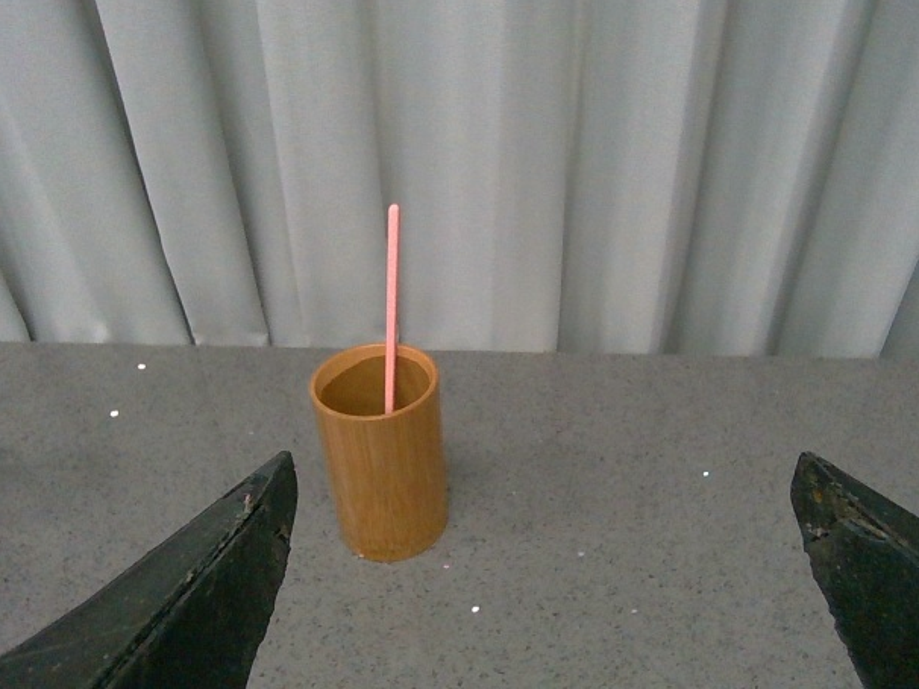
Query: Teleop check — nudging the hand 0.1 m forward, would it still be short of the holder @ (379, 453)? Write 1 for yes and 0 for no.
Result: 1
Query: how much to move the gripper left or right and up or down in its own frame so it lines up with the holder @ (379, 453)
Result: left: 7.1 cm, then down: 17.6 cm
